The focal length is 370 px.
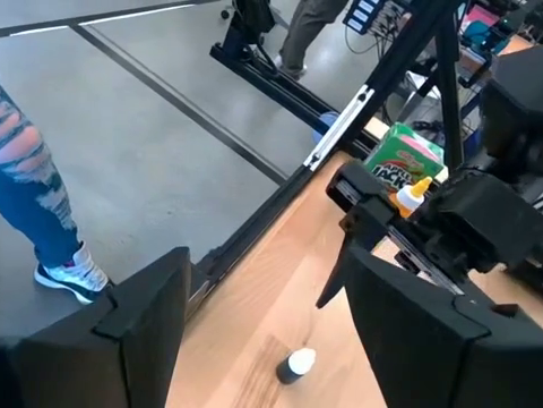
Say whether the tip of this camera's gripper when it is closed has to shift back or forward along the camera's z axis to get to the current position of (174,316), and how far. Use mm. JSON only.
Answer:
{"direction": "back", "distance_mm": 24}

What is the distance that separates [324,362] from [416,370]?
0.993 feet

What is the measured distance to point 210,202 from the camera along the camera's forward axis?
1.600 metres

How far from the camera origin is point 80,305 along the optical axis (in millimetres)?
1093

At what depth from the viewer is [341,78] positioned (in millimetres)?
2911

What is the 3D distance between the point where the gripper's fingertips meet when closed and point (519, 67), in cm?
22.6

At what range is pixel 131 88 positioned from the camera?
1896 millimetres

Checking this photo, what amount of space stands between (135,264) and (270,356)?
40.99 inches

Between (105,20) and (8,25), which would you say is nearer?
(8,25)

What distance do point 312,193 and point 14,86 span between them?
5.549 ft

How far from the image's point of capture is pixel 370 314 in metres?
0.092

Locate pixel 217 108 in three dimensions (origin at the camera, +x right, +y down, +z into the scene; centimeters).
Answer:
(-31.3, -55.0, 209.9)

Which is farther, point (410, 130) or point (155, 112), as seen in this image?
point (155, 112)

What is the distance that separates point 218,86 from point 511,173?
7.147 feet

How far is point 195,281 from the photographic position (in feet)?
0.928

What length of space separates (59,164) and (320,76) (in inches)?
81.89

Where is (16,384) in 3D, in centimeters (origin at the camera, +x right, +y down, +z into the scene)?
(-2.5, 1.7, 3.3)

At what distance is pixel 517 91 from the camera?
0.234 m

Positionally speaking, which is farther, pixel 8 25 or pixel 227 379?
pixel 8 25

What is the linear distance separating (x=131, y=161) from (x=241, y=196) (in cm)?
51.4

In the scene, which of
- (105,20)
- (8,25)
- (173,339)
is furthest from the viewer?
(105,20)

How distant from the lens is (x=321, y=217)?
1.628ft

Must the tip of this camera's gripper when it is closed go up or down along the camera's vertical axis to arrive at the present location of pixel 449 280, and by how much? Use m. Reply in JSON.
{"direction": "down", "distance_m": 0.036}

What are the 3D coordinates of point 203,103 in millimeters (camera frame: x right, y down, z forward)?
(-394, -573, 2076)

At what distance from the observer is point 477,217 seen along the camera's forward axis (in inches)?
8.93

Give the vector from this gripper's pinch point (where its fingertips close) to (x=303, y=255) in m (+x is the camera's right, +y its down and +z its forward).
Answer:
(0.036, 0.042, 0.325)

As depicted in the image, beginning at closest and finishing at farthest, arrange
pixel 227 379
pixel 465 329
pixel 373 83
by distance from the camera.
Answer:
pixel 465 329 → pixel 227 379 → pixel 373 83
